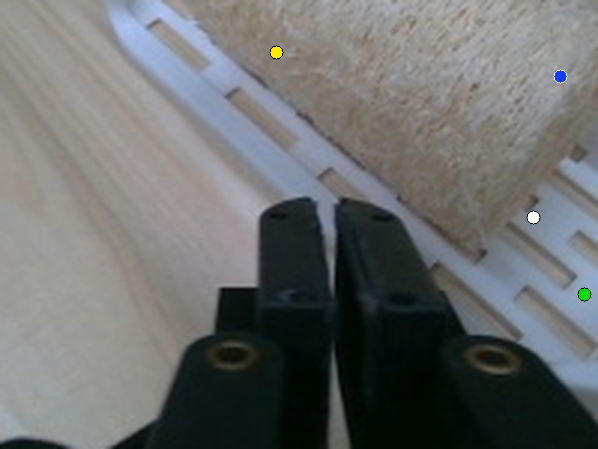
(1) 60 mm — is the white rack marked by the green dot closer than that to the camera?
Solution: no
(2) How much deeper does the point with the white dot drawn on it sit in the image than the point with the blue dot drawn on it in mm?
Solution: roughly 40 mm
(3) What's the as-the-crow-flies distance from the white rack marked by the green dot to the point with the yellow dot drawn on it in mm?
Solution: roughly 79 mm
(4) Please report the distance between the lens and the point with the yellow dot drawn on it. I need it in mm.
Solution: roughly 124 mm
